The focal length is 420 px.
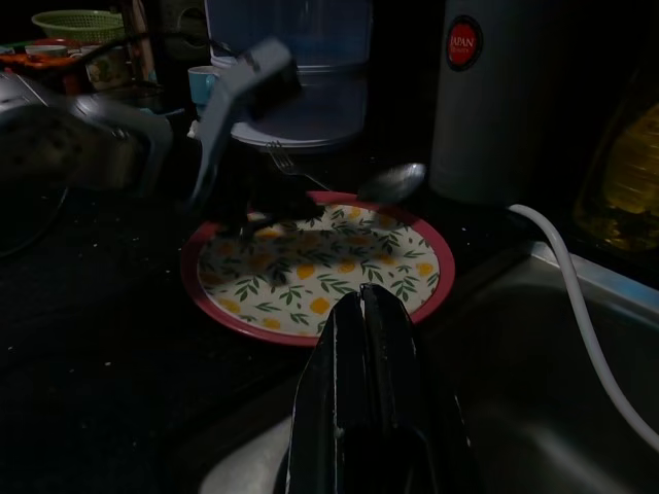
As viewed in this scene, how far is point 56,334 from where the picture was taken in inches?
10.89

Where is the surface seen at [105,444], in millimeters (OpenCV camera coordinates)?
(-113, 105, 212)

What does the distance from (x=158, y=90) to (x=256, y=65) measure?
0.621m

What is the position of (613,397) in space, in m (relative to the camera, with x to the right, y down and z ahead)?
(0.242, 0.135, 0.350)

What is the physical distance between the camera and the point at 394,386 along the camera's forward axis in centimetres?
7.1

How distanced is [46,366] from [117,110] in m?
0.163

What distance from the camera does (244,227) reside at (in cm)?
35.2

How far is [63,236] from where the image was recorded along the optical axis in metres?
0.377

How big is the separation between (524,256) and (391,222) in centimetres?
14.6

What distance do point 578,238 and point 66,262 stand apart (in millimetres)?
466

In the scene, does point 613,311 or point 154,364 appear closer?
point 154,364

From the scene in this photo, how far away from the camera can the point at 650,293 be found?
14.17 inches

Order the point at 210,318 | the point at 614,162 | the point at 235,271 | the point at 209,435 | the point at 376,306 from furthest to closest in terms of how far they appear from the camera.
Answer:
1. the point at 614,162
2. the point at 235,271
3. the point at 210,318
4. the point at 209,435
5. the point at 376,306

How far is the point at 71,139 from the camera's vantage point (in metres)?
0.235

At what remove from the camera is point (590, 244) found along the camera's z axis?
397mm

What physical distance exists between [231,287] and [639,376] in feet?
1.176

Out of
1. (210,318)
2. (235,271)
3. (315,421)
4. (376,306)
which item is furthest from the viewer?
(235,271)

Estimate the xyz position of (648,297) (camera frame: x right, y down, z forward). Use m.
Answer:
(0.279, 0.052, 0.360)

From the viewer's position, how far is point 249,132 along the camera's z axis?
1.933 ft

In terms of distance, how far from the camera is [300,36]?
540 mm

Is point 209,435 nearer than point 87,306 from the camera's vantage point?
Yes

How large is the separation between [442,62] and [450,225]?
0.545 feet

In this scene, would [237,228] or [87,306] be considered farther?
[237,228]
